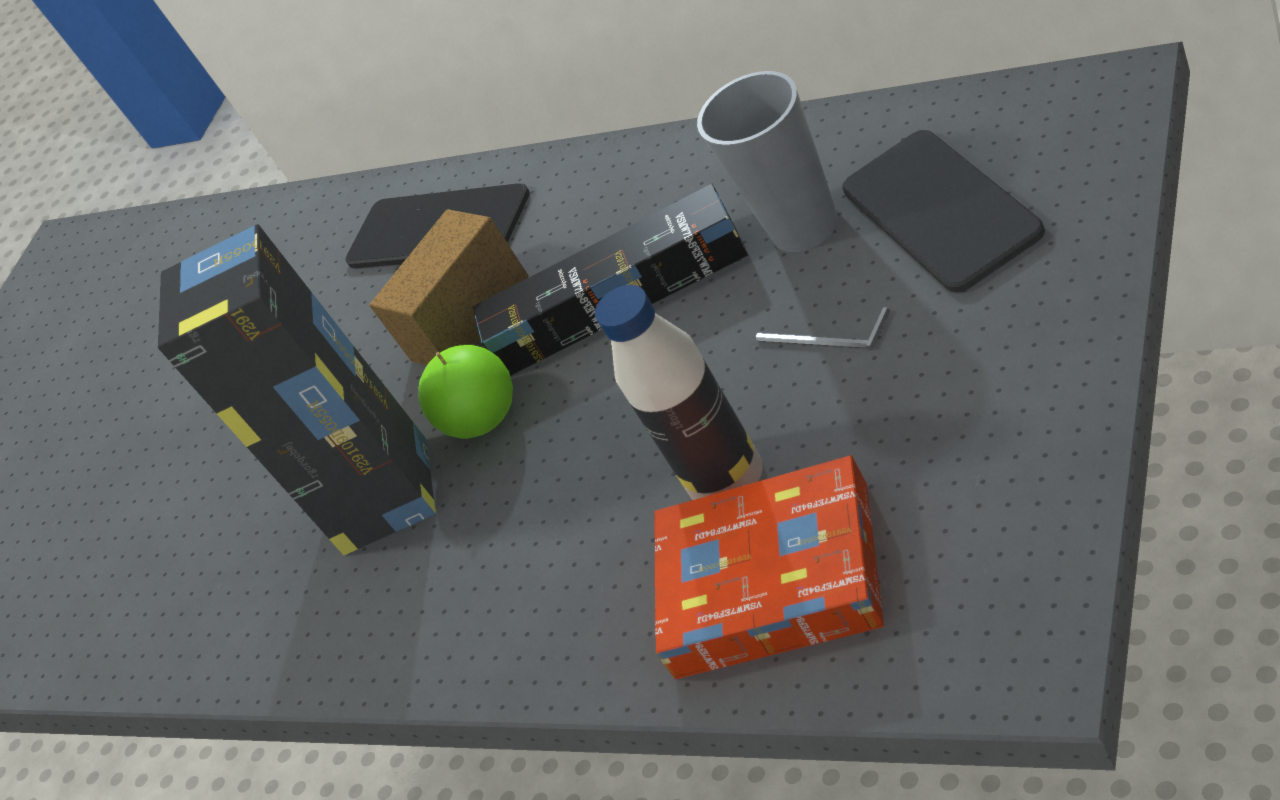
### How far is it from the spot at (130,451) over to the phone seen at (943,210) (inches)? A rough figure will do. Return JSON.
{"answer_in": 25}

### Work out how far the box seen at (294,390) is from the camera's viewpoint. In inches, please. A rough figure will do. Return JSON.
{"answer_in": 41}

### Which lies at a shorter distance from the camera: the spot at (661,79) or the bottle seen at (676,396)? Return JSON.
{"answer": "bottle seen at (676,396)"}

### depth check: the phone seen at (943,210) vs the spot at (390,267), which is farther
Return JSON.
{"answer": "spot at (390,267)"}

